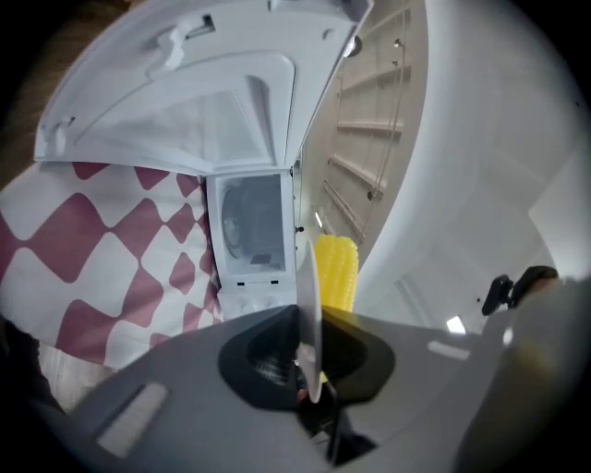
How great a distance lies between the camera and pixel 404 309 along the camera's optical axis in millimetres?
2482

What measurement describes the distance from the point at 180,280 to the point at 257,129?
0.996 feet

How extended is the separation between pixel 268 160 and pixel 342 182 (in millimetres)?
5298

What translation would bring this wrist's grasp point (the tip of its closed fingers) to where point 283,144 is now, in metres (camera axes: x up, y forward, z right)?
(0.200, 0.089, -0.032)

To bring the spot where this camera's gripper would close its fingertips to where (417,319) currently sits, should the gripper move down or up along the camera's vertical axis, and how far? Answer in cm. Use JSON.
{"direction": "down", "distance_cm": 167.2}

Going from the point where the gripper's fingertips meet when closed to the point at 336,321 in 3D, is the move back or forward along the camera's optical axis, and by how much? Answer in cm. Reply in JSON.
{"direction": "back", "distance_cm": 3.8}

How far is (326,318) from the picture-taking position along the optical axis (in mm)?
79

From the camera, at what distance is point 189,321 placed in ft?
0.75

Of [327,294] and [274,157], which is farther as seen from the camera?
[274,157]

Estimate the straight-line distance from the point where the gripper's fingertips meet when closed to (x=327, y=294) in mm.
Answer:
19

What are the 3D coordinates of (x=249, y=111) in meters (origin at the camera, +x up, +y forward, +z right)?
(0.121, 0.104, -0.047)

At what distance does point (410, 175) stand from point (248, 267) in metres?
1.57

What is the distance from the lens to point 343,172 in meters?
4.75

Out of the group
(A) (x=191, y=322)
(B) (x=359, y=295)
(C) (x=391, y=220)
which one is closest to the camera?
(A) (x=191, y=322)

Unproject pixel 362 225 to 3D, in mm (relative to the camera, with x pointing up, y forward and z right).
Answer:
(302, 3938, 1933)

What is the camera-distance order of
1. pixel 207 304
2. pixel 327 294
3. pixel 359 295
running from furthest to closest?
pixel 359 295 > pixel 207 304 > pixel 327 294

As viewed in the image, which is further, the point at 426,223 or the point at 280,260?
the point at 426,223

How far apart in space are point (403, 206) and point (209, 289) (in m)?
1.80

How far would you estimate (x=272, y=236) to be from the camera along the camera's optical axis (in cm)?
39.3

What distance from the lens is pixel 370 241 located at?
5.736 feet

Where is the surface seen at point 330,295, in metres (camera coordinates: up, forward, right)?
(-0.053, 0.116, 0.029)

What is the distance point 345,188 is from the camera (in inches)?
187.50

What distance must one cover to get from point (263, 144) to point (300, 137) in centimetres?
6.3

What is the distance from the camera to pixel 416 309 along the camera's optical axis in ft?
7.09

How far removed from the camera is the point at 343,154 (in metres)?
4.60

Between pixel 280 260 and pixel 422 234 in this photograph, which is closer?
pixel 280 260

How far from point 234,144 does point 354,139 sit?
16.793ft
